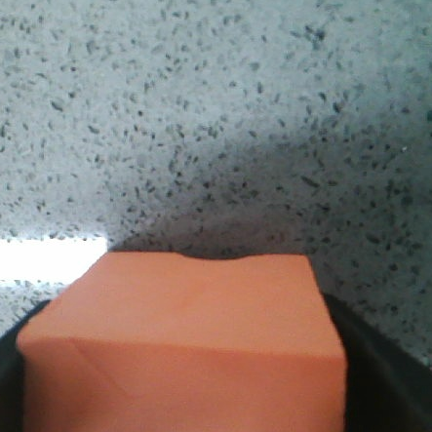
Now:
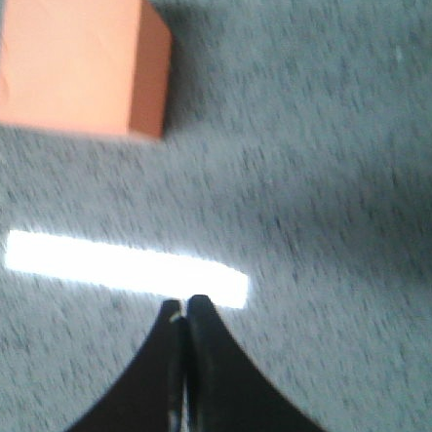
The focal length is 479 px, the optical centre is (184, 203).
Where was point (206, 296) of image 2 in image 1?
moved
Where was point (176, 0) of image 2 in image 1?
out of view
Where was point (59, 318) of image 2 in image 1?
out of view
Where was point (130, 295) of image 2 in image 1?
out of view
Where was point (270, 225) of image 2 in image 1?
out of view
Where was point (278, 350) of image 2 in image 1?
out of view
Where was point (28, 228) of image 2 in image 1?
out of view
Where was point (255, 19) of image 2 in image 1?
out of view
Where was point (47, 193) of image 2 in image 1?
out of view
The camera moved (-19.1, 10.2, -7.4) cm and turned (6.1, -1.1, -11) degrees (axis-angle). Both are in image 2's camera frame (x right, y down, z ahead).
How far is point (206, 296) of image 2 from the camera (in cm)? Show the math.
Same point in image 1: it moved, so can't triangulate
Estimated depth: about 11.3 cm
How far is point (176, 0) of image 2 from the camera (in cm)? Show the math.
Same point in image 1: out of view, so can't triangulate
Estimated depth: about 25.6 cm
